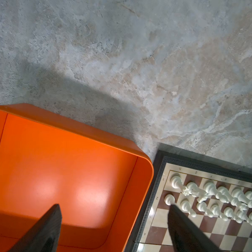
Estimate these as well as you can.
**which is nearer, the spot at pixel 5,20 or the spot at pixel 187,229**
The spot at pixel 187,229

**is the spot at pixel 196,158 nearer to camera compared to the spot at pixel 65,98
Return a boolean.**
False

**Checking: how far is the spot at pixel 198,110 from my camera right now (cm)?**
23.6 cm

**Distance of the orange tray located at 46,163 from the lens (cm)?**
18.6 cm

